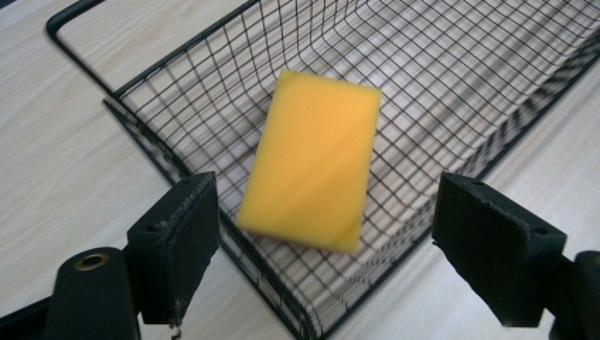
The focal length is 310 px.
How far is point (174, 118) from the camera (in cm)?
22.7
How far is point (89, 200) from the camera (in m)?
0.211
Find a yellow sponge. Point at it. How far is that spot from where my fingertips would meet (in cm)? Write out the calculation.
Where the fingertips would meet: at (326, 190), depth ~ 11.4 cm
Yellow sponge: at (303, 201), depth ~ 17.2 cm
Forward = object depth - fingertip depth = 17.2 - 11.4 = 5.8 cm
Right of the fingertips ~ -0.8 cm
Down from the fingertips ~ 1.0 cm
Straight-line distance = sqrt(forward**2 + right**2 + down**2) = sqrt(5.8**2 + (-0.8)**2 + 1.0**2) = 5.9 cm
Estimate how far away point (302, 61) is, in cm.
24.4
